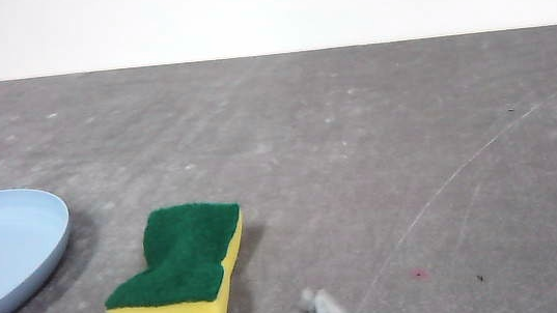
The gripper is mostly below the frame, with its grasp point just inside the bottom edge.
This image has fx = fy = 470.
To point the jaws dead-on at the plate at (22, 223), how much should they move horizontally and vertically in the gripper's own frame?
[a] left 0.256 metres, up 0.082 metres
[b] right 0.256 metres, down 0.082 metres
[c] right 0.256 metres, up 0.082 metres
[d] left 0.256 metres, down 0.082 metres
d

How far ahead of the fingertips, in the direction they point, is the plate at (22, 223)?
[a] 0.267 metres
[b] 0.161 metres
a

